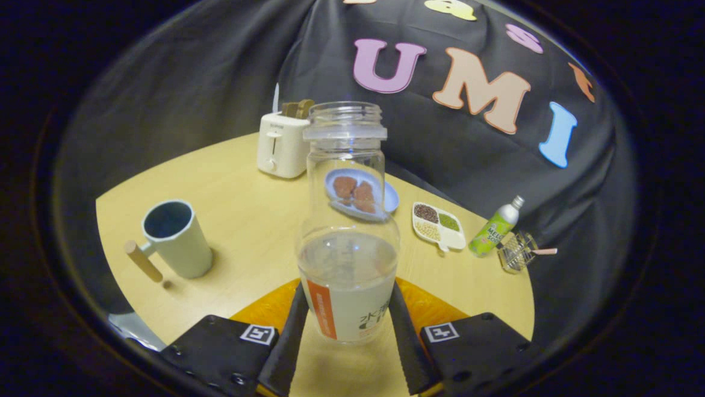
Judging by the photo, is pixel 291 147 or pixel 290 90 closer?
pixel 291 147

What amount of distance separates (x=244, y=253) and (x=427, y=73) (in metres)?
0.814

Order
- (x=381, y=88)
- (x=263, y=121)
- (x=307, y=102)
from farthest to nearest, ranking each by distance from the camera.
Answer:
(x=381, y=88)
(x=307, y=102)
(x=263, y=121)

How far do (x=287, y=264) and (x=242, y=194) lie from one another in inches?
8.70

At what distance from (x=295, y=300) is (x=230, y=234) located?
26.7cm

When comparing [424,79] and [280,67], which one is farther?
[280,67]

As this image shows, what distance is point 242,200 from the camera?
378 mm

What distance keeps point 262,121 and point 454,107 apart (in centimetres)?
62.0

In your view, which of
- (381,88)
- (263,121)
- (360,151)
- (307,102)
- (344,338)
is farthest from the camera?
(381,88)

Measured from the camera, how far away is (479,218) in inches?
22.22

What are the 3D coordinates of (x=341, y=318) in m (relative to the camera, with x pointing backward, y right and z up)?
(-0.100, -0.007, -0.085)

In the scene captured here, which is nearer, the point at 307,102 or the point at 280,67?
the point at 307,102

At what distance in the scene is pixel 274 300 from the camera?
3.99 inches

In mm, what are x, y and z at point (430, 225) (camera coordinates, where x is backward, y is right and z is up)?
(-443, 188, -72)

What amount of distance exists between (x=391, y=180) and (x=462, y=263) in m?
0.365

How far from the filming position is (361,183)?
0.297 ft

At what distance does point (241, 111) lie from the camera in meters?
0.698

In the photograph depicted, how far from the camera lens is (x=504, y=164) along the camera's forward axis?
55.9cm

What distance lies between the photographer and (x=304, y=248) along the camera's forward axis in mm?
97

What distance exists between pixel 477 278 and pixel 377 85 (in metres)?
0.801

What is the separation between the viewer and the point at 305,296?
118 millimetres

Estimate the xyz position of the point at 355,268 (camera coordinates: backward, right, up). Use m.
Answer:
(-0.091, 0.002, -0.039)

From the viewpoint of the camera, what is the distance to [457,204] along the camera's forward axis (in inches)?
29.08
